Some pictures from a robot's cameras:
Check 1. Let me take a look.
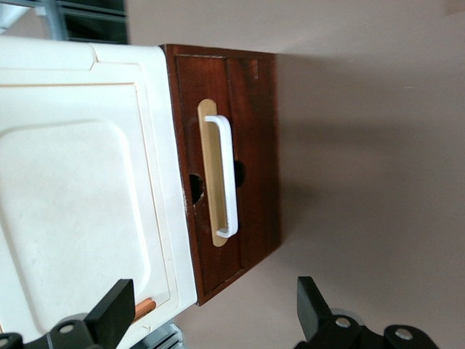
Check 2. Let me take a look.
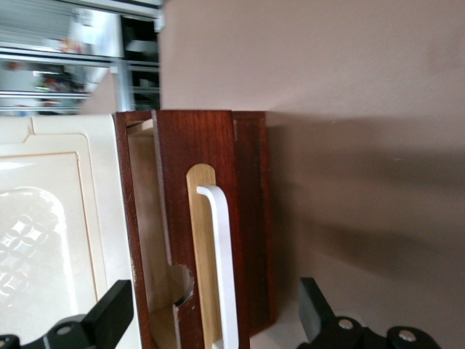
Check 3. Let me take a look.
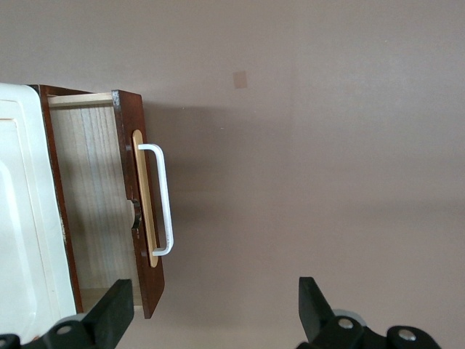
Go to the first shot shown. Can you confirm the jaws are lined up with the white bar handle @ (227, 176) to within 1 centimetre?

no

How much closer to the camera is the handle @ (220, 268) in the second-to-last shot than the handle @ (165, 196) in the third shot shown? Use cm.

15.9 centimetres

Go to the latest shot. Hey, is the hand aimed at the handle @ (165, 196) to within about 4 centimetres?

no

